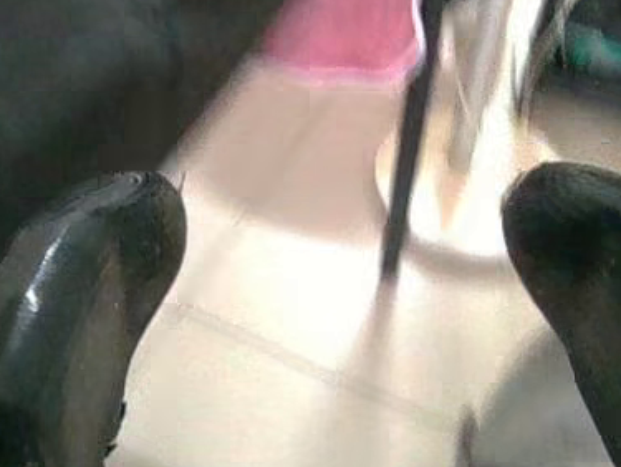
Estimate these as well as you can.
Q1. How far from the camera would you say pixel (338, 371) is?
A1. 37.6 inches.

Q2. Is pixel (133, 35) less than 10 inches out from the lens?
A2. Yes.

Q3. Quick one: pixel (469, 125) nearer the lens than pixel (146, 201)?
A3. No.

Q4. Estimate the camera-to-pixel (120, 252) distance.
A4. 3.2 inches.

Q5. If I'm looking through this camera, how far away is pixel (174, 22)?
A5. 8.4 inches.

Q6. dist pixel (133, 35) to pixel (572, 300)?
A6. 6.2 inches.

